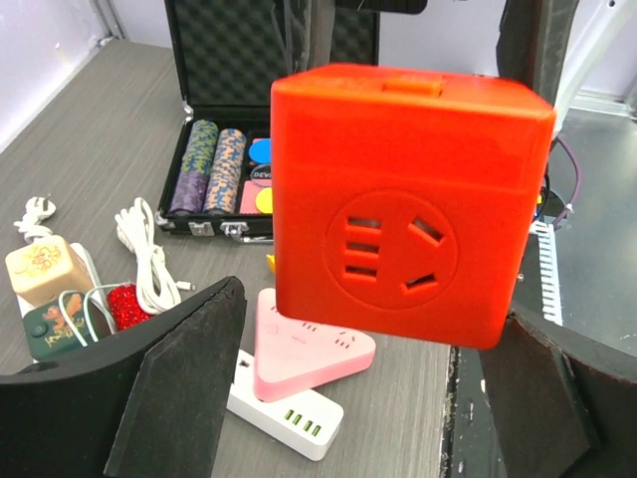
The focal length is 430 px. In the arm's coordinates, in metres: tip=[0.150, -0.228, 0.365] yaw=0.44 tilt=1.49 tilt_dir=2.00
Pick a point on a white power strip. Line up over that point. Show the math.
White power strip: at (299, 418)
Where the gripper would land: (358, 292)
Offset right in the image ≈ -0.055 m
Offset up in the image ≈ 0.031 m, ignoring height (the point only appears below the landing spot because of the viewpoint)
Image right, in the arm's axes = (cos(yaw), sin(yaw)) = (cos(0.44), sin(0.44)) = (0.905, 0.426)
Image up, in the arm's axes = (-sin(yaw), cos(yaw)) = (-0.426, 0.905)
Move = offset right · image right + offset up · image up = -0.055 · (0.905, 0.426) + 0.031 · (-0.426, 0.905) = (-0.063, 0.005) m
New position = tip + move = (0.150, -0.228) + (-0.063, 0.005) = (0.087, -0.223) m
Length of the move = √((-0.063)² + 0.005²) = 0.063 m
Lined up already (within 0.02 m)? 0.063 ≥ 0.02, so no
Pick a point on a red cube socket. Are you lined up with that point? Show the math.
Red cube socket: at (410, 149)
Where the gripper would land: (358, 292)
Offset right in the image ≈ 0.010 m
Offset up in the image ≈ -0.006 m, ignoring height (the point only appears above the landing spot because of the viewpoint)
Image right, in the arm's axes = (cos(yaw), sin(yaw)) = (cos(0.44), sin(0.44)) = (0.905, 0.426)
Image up, in the arm's axes = (-sin(yaw), cos(yaw)) = (-0.426, 0.905)
Move = offset right · image right + offset up · image up = 0.010 · (0.905, 0.426) + (-0.006) · (-0.426, 0.905) = (0.012, -0.001) m
New position = tip + move = (0.150, -0.228) + (0.012, -0.001) = (0.162, -0.229) m
Length of the move = √(0.012² + (-0.001)²) = 0.012 m
Lined up (within 0.02 m)? 0.012 < 0.02, so yes
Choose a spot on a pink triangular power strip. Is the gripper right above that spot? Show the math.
Pink triangular power strip: at (308, 353)
Where the gripper would land: (358, 292)
Offset right in the image ≈ -0.050 m
Offset up in the image ≈ 0.095 m, ignoring height (the point only appears below the landing spot because of the viewpoint)
Image right, in the arm's axes = (cos(yaw), sin(yaw)) = (cos(0.44), sin(0.44)) = (0.905, 0.426)
Image up, in the arm's axes = (-sin(yaw), cos(yaw)) = (-0.426, 0.905)
Move = offset right · image right + offset up · image up = -0.050 · (0.905, 0.426) + 0.095 · (-0.426, 0.905) = (-0.086, 0.065) m
New position = tip + move = (0.150, -0.228) + (-0.086, 0.065) = (0.064, -0.163) m
Length of the move = √((-0.086)² + 0.065²) = 0.108 m
Lined up (within 0.02 m)? 0.108 ≥ 0.02, so no
